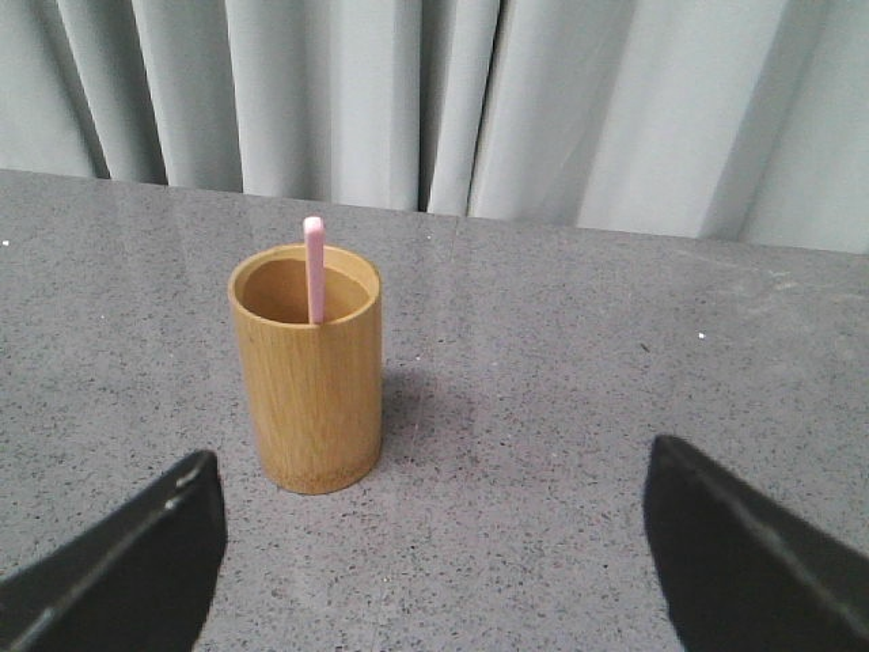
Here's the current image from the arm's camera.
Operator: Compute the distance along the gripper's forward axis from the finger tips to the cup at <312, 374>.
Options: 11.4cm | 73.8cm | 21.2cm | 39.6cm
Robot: 21.2cm
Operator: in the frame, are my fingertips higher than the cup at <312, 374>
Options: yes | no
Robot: no
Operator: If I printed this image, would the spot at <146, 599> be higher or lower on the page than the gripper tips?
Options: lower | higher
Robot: lower
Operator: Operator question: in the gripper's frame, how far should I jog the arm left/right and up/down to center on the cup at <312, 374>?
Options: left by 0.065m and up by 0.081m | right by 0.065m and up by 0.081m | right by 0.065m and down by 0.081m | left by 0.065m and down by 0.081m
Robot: left by 0.065m and down by 0.081m
